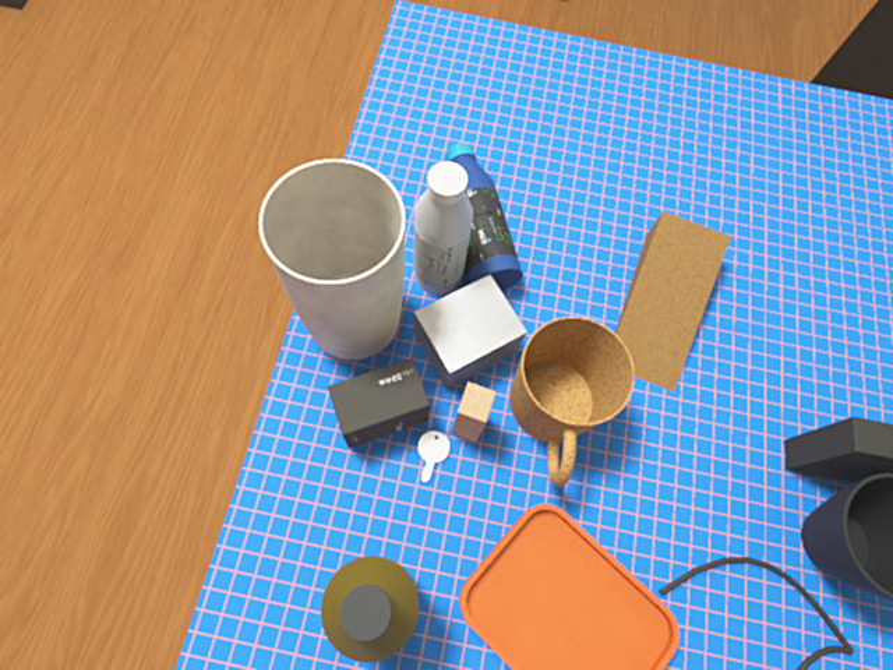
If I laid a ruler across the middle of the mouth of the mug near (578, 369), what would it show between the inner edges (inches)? 3 in
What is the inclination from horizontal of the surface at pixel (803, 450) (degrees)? 90°
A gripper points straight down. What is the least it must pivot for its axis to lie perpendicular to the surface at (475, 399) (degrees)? 0°
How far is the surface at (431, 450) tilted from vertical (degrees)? 90°
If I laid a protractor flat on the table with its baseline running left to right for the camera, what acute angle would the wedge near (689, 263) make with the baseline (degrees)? 68°
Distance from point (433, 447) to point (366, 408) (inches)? 3 in
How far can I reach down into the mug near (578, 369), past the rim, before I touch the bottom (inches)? 4 in
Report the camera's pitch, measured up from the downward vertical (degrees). 22°
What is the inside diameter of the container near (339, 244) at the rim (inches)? 4 in
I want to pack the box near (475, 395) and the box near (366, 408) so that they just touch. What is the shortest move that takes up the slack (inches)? 1 in
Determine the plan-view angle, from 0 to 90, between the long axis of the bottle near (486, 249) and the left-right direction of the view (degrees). 77°
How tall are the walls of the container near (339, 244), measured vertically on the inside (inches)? 7 in
